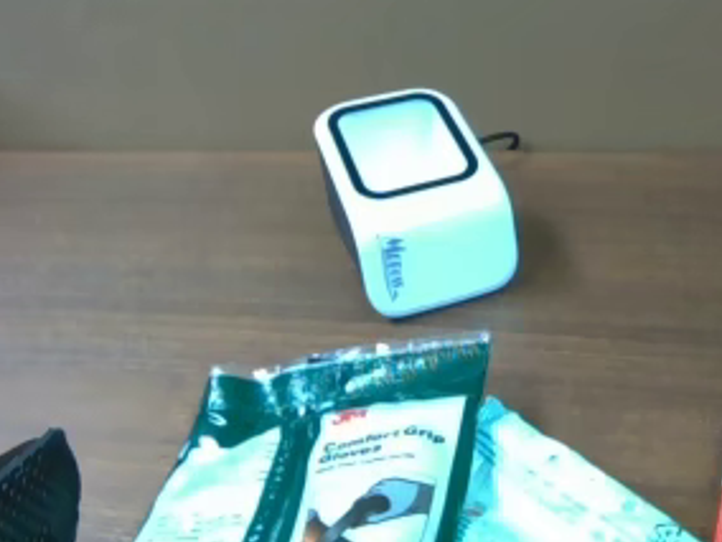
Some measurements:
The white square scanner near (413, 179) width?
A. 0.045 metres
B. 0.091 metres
B.
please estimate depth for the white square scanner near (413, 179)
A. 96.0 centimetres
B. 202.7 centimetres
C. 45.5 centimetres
C.
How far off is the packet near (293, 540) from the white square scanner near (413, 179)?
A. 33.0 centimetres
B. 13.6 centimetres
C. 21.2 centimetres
C.
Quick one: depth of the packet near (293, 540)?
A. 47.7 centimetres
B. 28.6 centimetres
B.
